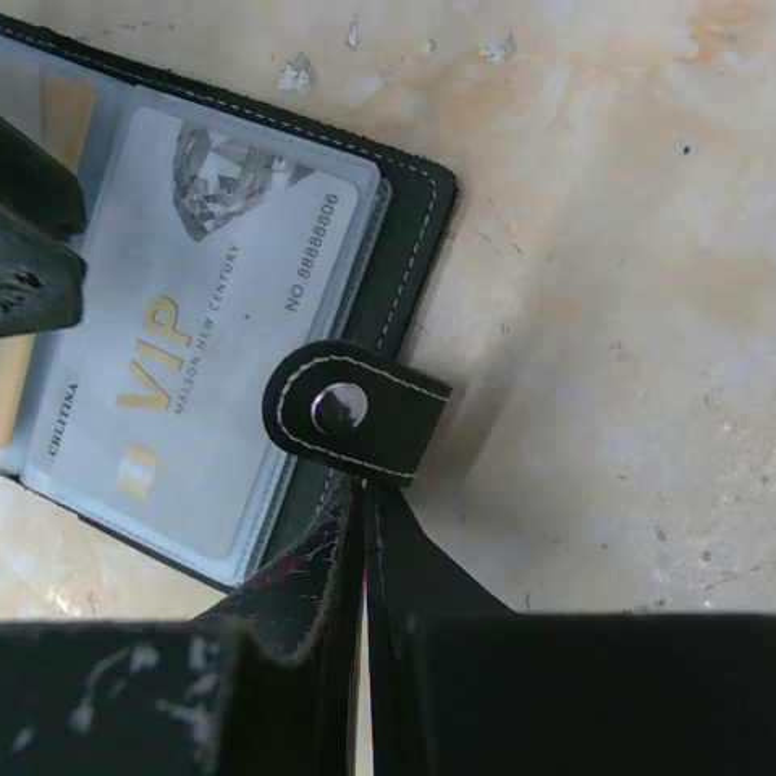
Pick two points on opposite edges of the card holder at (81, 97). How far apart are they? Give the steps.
True size ≈ 10.0 cm
Edge pixels: (26, 483), (173, 74)
Apparent size = √((173 − 26)² + (483 − 74)²) = 435 px
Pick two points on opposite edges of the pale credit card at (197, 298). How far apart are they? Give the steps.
True size ≈ 9.0 cm
Edge pixels: (128, 535), (244, 143)
Apparent size = √((244 − 128)² + (535 − 143)²) = 409 px
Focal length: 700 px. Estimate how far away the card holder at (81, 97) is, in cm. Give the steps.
Depth = focal length × true size / apparent size = 700 × 10.0 / 435 = 16.1 cm
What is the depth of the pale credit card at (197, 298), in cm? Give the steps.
Depth = focal length × true size / apparent size = 700 × 9.0 / 409 = 15.4 cm
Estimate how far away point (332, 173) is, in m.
0.140
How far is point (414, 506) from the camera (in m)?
0.151
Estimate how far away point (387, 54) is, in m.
0.145
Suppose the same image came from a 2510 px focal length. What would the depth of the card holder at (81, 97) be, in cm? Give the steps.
Depth = focal length × true size / apparent size = 2510 × 10.0 / 435 = 57.7 cm
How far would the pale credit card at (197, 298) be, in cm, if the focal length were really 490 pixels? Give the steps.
Depth = focal length × true size / apparent size = 490 × 9.0 / 409 = 10.8 cm
